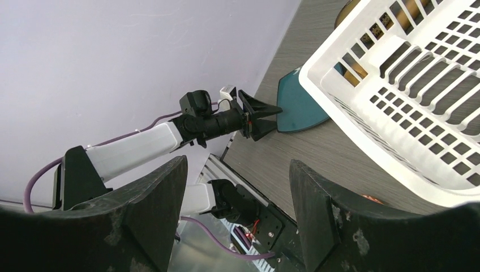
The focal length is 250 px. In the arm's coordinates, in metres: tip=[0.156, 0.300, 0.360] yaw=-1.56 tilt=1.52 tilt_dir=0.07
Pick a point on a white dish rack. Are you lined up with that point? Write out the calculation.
White dish rack: at (394, 113)
Going straight down, the gripper lands at: (424, 241)
Gap right in the image ≈ 0.033 m (measured in the arm's xy plane; from this camera angle, the point appears left of the landing spot)
Gap up in the image ≈ 0.201 m
Image right, in the arm's axes = (cos(yaw), sin(yaw)) = (cos(-1.56), sin(-1.56)) = (0.011, -1.000)
Image up, in the arm's axes = (-sin(yaw), cos(yaw)) = (1.000, 0.011)
Move = gap right * image right + gap up * image up = 0.033 * (0.011, -1.000) + 0.201 * (1.000, 0.011) = (0.201, -0.031) m
New position = tip + move = (0.156, 0.300) + (0.201, -0.031) = (0.357, 0.269) m
Distance to move = sqrt(0.201^2 + (-0.031)^2) = 0.203 m
Lined up (within 0.02 m)? 0.203 >= 0.02, so no
